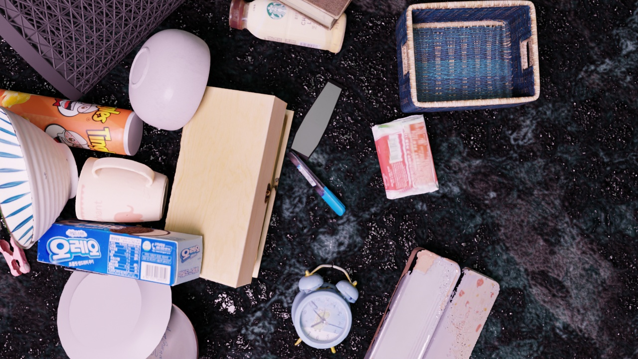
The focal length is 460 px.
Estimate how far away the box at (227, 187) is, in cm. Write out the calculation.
Endpoints: (244, 91), (202, 278)
Actual span ≈ 26.9 cm
Span in pixels = √((244 - 202)² + (278 - 91)²) = 192 px
Depth = focal length × actual span / span in pixels = 460 × 26.9 / 192 = 64.4 cm
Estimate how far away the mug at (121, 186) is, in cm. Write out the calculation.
Endpoints: (76, 189), (167, 189)
Actual span ≈ 12.1 cm
Span in pixels = 167 - 76 = 91 px
Depth = focal length × actual span / span in pixels = 460 × 12.1 / 91 = 61.2 cm
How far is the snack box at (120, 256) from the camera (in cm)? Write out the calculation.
Endpoints: (40, 238), (202, 263)
Actual span ≈ 21.2 cm
Span in pixels = √((202 - 40)² + (263 - 238)²) = 164 px
Depth = focal length × actual span / span in pixels = 460 × 21.2 / 164 = 59.5 cm
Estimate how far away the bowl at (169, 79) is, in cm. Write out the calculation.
Endpoints: (169, 29), (169, 130)
Actual span ≈ 13.2 cm
Span in pixels = 130 - 29 = 101 px
Depth = focal length × actual span / span in pixels = 460 × 13.2 / 101 = 60.1 cm
